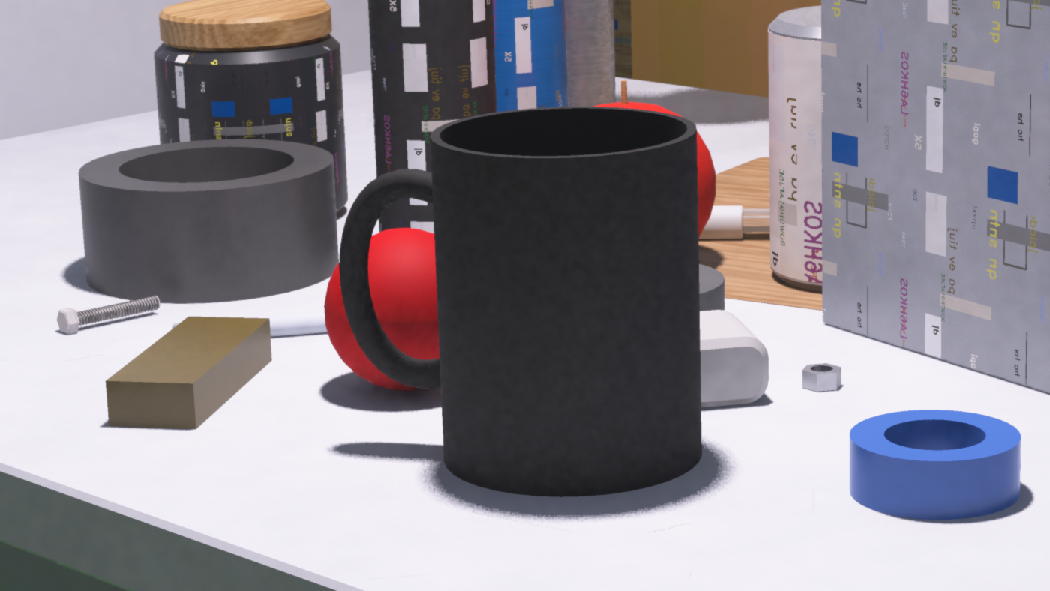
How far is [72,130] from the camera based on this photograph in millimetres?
1480

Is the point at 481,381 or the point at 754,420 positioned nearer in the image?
the point at 481,381

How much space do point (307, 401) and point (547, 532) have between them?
0.171 metres

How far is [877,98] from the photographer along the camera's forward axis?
0.978m

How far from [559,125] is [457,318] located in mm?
89

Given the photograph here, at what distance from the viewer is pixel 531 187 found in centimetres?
81.3

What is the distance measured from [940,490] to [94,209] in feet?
1.456

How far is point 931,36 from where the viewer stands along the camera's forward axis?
3.109 ft

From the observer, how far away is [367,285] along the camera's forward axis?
2.900 feet

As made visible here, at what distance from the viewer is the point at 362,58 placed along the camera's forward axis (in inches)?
64.55

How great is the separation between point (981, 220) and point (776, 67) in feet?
0.506

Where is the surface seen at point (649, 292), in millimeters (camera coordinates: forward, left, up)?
(829, -39, 1)

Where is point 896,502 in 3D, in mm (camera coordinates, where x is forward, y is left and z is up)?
(808, -115, -64)

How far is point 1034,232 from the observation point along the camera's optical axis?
0.919 meters

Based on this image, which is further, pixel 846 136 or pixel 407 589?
pixel 846 136

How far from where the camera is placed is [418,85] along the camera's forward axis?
1096 mm

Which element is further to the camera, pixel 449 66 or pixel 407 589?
pixel 449 66
